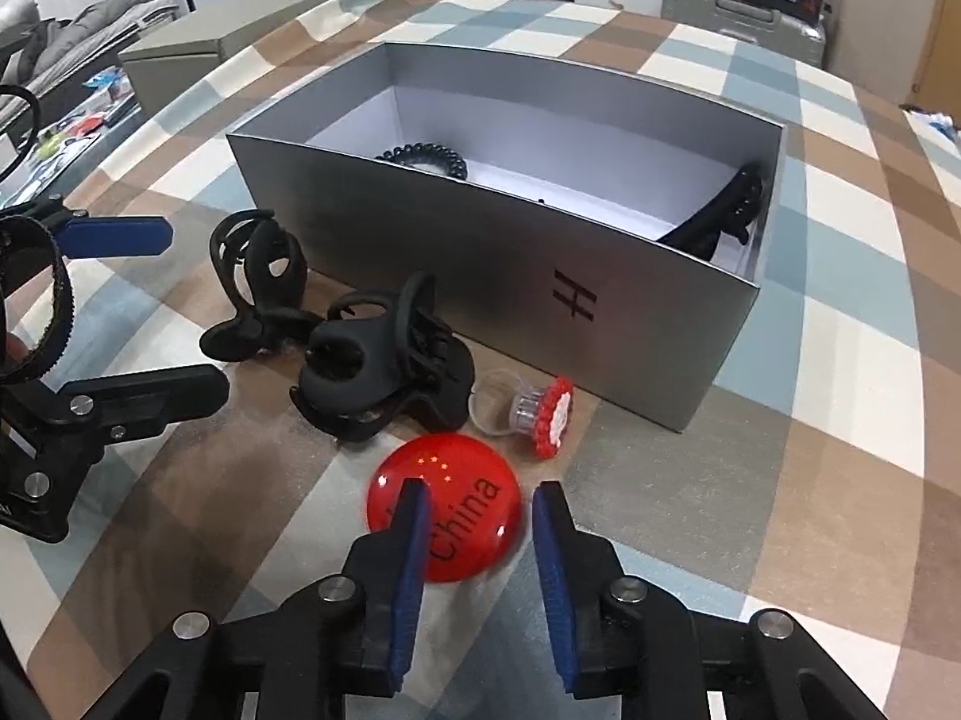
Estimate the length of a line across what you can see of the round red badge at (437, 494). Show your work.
Real size ~ 4.3 cm
Opposite edges: (390, 453), (507, 555)
Size in pixels = sqrt((507 - 390)**2 + (555 - 453)**2) = 155 px
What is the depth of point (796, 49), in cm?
87.8
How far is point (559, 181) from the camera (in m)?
0.21
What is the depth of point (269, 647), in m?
0.06
